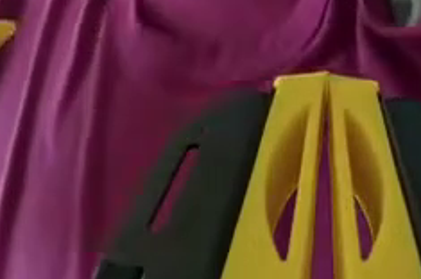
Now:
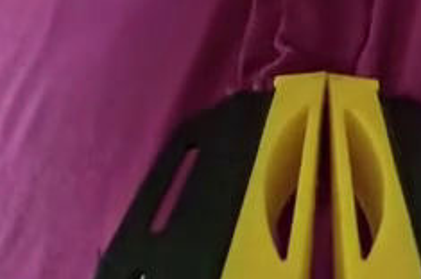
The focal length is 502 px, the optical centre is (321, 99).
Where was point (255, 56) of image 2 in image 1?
out of view
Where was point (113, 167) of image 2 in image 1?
out of view
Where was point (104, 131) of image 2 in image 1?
out of view
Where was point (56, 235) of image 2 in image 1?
out of view
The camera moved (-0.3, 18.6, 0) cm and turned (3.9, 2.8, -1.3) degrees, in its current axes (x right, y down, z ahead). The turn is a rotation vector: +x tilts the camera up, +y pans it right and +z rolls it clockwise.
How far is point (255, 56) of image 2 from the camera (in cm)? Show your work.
In image 1: out of view, so can't triangulate
Estimated depth ≈ 22.3 cm
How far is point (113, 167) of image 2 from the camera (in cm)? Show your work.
In image 1: out of view, so can't triangulate
Estimated depth ≈ 24.1 cm
